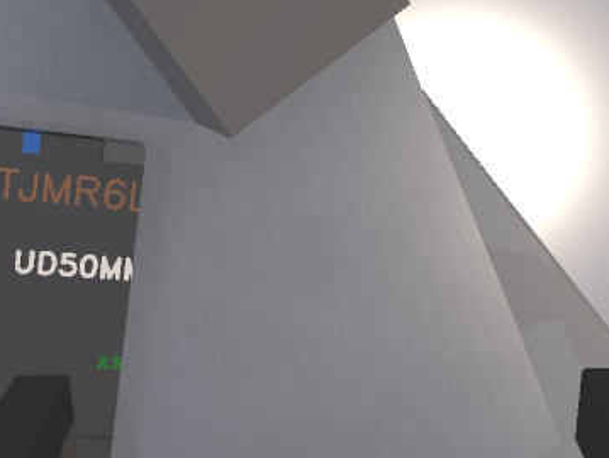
What's the camera's distance to the point at column 531, row 358 (cm)? Tell me briefly.
Answer:
Roughly 28.3 cm from the viewpoint.
Depth estimate for the point at column 197, row 351, please. (in cm) Tell me briefly.
Answer:
Around 25.1 cm.
Could you estimate how far the point at column 431, row 251 is from the camera (cm)? Tell me briefly.
Answer:
Looks like 26.5 cm.
What's the range from the camera to the point at column 185, row 384 (cm)? Tell me briefly.
Answer:
It's about 25.2 cm away.
Tell me the distance from the viewpoint to the point at column 365, row 161. (in cm) Tell me briefly.
Answer:
Approximately 25.4 cm.
please estimate depth for the point at column 267, row 263
(in cm) Tell me briefly.
Answer:
About 25.2 cm.
